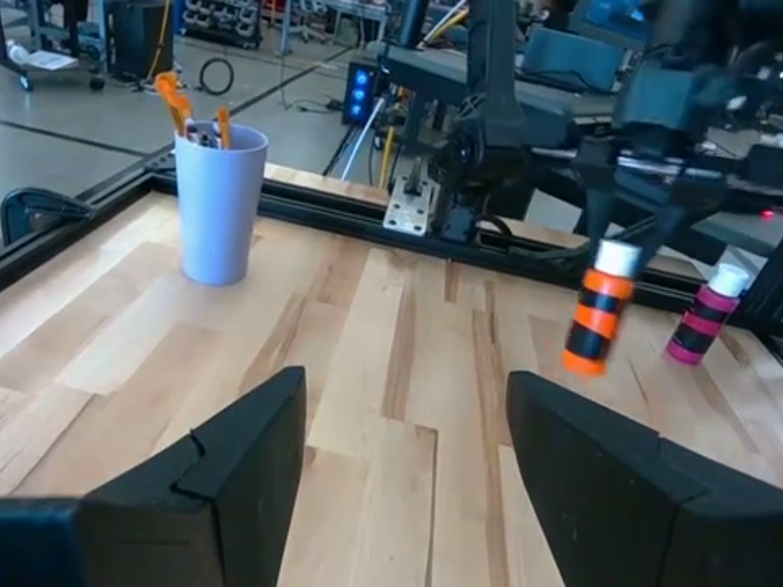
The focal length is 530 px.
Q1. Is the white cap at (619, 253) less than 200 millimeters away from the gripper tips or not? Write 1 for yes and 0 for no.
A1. 0

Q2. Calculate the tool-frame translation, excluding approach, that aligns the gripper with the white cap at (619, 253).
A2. right by 171 millimeters, then down by 41 millimeters

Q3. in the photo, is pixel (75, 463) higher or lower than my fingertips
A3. lower

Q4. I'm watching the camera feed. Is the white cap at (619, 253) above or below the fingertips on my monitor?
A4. above

